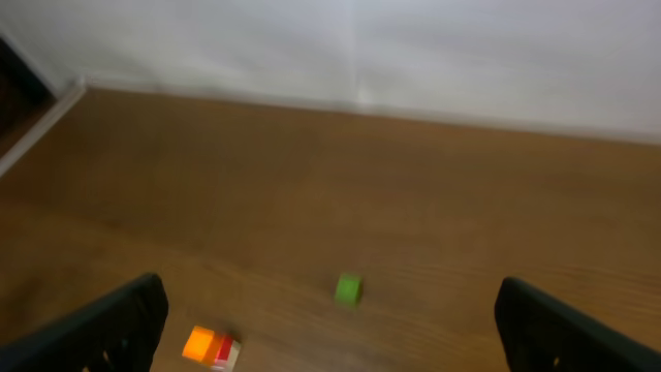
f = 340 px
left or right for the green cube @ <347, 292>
right
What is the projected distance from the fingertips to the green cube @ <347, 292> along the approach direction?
approx. 23.9 centimetres
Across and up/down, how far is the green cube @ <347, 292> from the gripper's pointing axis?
1.9 centimetres to the right, then 24.1 centimetres down
